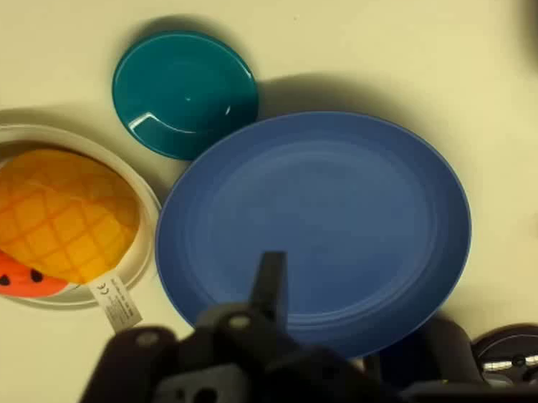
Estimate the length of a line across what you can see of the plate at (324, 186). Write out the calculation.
Actual size ≈ 24.4 cm
Opposite edges: (169, 195), (465, 260)
Apparent size = √((465 - 169)² + (260 - 195)²) = 303 px
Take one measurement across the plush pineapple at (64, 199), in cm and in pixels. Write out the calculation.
Actual size ≈ 7.9 cm
Opposite edges: (33, 268), (84, 157)
Apparent size = √((84 - 33)² + (268 - 157)²) = 122 px
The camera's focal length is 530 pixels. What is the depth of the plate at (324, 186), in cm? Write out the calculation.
Depth = focal length · actual size / apparent size = 530 · 24.4 / 303 = 42.7 cm
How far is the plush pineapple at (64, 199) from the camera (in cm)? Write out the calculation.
Depth = focal length · actual size / apparent size = 530 · 7.9 / 122 = 34.3 cm
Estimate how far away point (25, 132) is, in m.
0.37
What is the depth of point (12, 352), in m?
0.49
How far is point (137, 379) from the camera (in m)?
0.10
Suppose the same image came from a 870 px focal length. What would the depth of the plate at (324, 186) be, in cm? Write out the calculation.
Depth = focal length · actual size / apparent size = 870 · 24.4 / 303 = 70.1 cm
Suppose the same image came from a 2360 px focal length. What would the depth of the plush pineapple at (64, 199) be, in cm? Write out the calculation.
Depth = focal length · actual size / apparent size = 2360 · 7.9 / 122 = 152.8 cm
